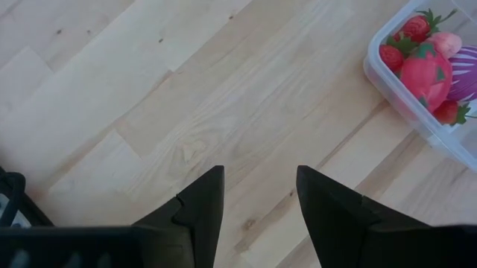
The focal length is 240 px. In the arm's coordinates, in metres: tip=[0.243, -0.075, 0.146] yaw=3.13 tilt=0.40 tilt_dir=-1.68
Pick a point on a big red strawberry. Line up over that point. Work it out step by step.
Big red strawberry: at (425, 74)
Where the gripper would land: (244, 160)
Gap right in the image ≈ 0.166 m
Gap up in the image ≈ 0.081 m
Image right, in the arm's axes = (cos(yaw), sin(yaw)) = (cos(3.13), sin(3.13)) = (-1.000, 0.012)
Image up, in the arm's axes = (-sin(yaw), cos(yaw)) = (-0.012, -1.000)
Move = gap right × image right + gap up × image up = 0.166 × (-1.000, 0.012) + 0.081 × (-0.012, -1.000) = (-0.167, -0.079) m
New position = tip + move = (0.243, -0.075) + (-0.167, -0.079) = (0.076, -0.154) m
Length of the move = √((-0.167)² + (-0.079)²) = 0.185 m
Lined up to begin with (within 0.02 m)? 0.185 ≥ 0.02, so no
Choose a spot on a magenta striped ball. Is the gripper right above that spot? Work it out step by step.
Magenta striped ball: at (463, 92)
Where the gripper would land: (244, 160)
Gap right in the image ≈ 0.212 m
Gap up in the image ≈ 0.067 m
Image right, in the arm's axes = (cos(yaw), sin(yaw)) = (cos(3.13), sin(3.13)) = (-1.000, 0.012)
Image up, in the arm's axes = (-sin(yaw), cos(yaw)) = (-0.012, -1.000)
Move = gap right × image right + gap up × image up = 0.212 × (-1.000, 0.012) + 0.067 × (-0.012, -1.000) = (-0.213, -0.064) m
New position = tip + move = (0.243, -0.075) + (-0.213, -0.064) = (0.030, -0.139) m
Length of the move = √((-0.213)² + (-0.064)²) = 0.222 m
Lined up (within 0.02 m)? 0.222 ≥ 0.02, so no
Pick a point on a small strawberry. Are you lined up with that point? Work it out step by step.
Small strawberry: at (449, 114)
Where the gripper would land: (244, 160)
Gap right in the image ≈ 0.212 m
Gap up in the image ≈ 0.047 m
Image right, in the arm's axes = (cos(yaw), sin(yaw)) = (cos(3.13), sin(3.13)) = (-1.000, 0.012)
Image up, in the arm's axes = (-sin(yaw), cos(yaw)) = (-0.012, -1.000)
Move = gap right × image right + gap up × image up = 0.212 × (-1.000, 0.012) + 0.047 × (-0.012, -1.000) = (-0.213, -0.044) m
New position = tip + move = (0.243, -0.075) + (-0.213, -0.044) = (0.030, -0.119) m
Length of the move = √((-0.213)² + (-0.044)²) = 0.217 m
Lined up (within 0.02 m)? 0.217 ≥ 0.02, so no
